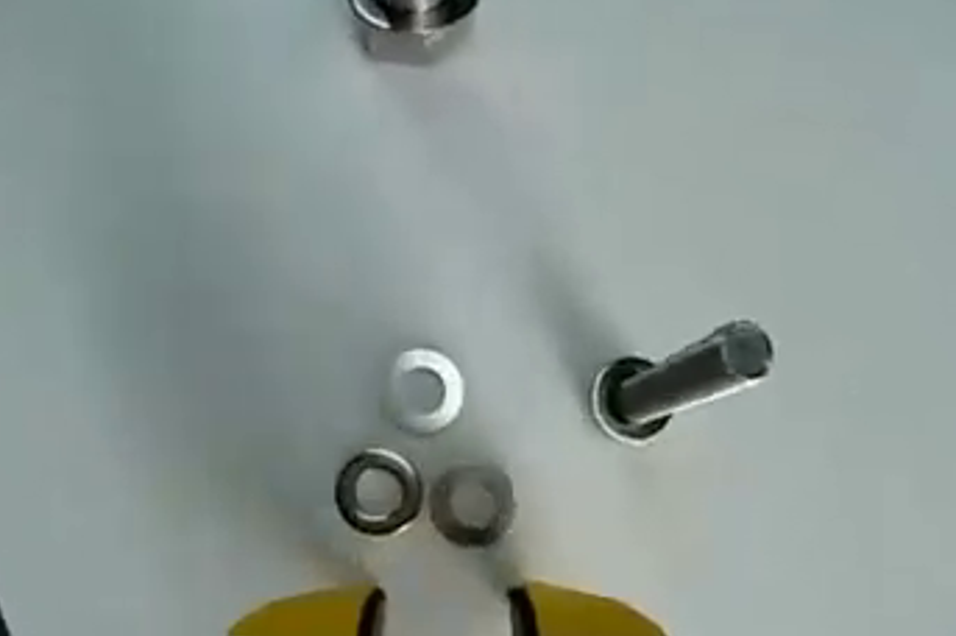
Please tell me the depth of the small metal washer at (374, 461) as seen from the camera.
130 mm

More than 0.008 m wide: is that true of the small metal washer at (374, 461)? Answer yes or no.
yes

